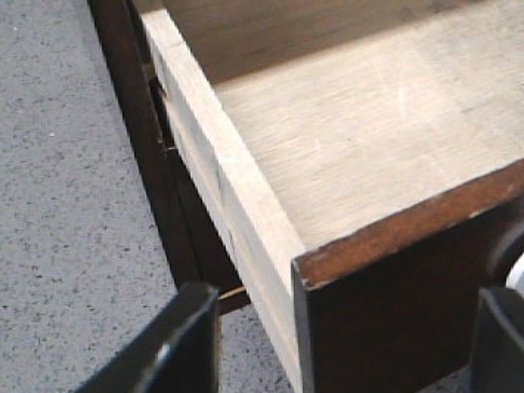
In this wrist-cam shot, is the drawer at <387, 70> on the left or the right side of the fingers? Right, that's it.
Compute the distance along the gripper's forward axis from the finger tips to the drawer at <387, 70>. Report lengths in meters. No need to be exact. Around 0.21 meters to go.
